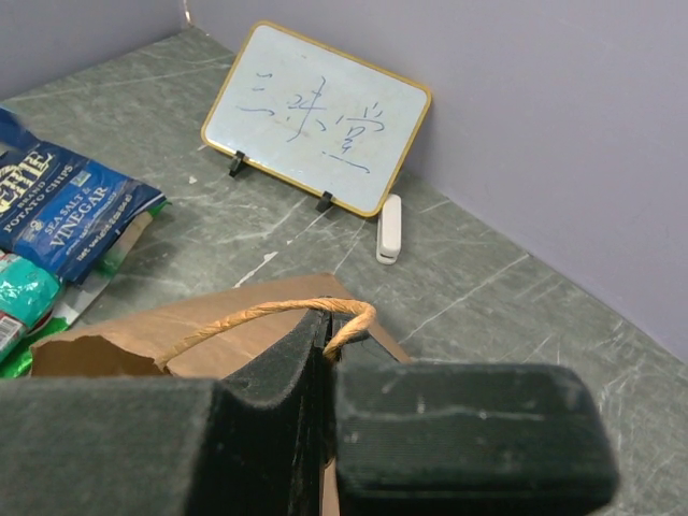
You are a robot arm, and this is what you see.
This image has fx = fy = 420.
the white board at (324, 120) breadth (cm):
20.7
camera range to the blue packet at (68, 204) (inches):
19.9
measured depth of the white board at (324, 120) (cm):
62.7
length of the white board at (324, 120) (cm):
29.4
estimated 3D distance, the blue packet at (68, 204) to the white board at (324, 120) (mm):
353
